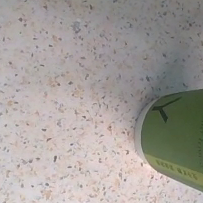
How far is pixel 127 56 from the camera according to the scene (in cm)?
30.6

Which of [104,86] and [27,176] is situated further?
[104,86]

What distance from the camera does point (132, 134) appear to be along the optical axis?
31.0 cm

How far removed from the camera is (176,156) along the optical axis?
0.828ft

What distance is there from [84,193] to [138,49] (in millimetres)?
118

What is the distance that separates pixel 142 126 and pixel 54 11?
107 mm

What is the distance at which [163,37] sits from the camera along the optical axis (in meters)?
0.323

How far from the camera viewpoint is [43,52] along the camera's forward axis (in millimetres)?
274

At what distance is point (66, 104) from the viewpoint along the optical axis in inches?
11.13

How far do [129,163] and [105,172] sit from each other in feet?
0.072

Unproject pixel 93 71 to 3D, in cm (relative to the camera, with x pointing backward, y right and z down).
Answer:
(-29.2, -0.5, -2.2)

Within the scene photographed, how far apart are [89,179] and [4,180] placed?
0.061 meters

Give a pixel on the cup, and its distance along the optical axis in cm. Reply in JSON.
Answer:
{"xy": [178, 144], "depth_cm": 24.8}

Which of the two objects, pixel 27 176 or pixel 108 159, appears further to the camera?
pixel 108 159

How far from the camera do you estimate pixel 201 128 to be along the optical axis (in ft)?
0.748

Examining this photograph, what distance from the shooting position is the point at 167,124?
0.265 meters

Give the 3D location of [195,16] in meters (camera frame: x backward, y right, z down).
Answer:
(-0.339, 0.084, -0.076)

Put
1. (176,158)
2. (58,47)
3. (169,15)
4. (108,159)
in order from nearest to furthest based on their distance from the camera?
(176,158), (58,47), (108,159), (169,15)
